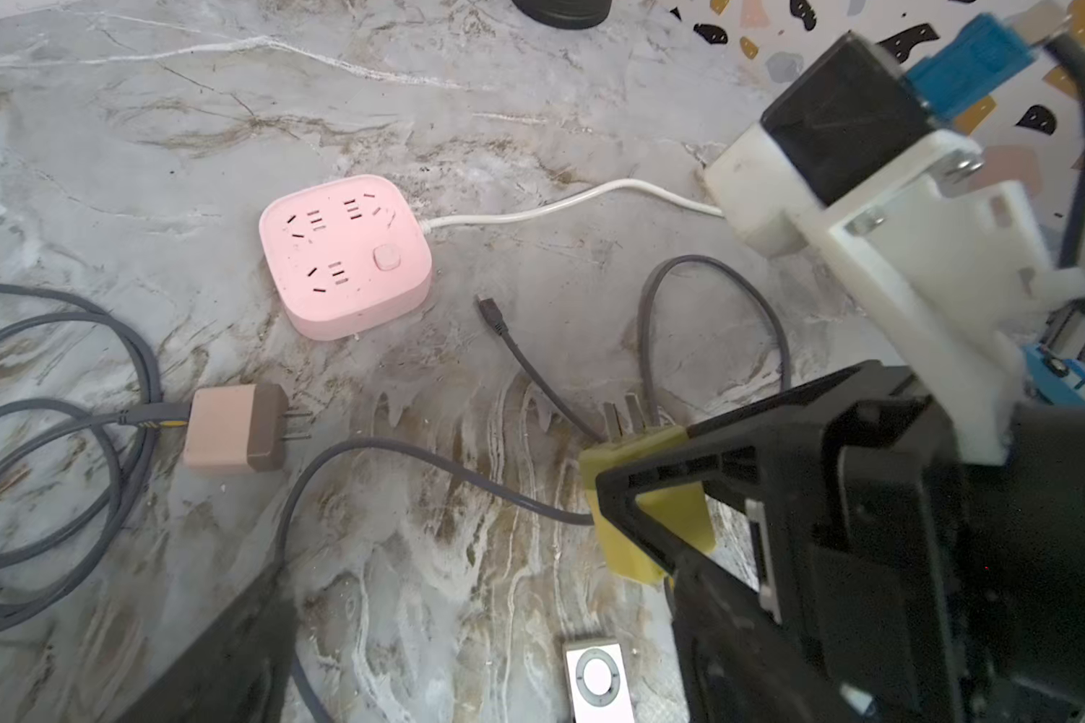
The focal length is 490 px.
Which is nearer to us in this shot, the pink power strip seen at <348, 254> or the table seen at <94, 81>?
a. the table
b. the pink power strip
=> b.
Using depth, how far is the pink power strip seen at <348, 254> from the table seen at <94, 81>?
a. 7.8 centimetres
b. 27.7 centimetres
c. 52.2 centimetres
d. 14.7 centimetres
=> b.
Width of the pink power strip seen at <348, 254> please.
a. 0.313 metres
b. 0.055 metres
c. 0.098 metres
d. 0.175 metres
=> c.
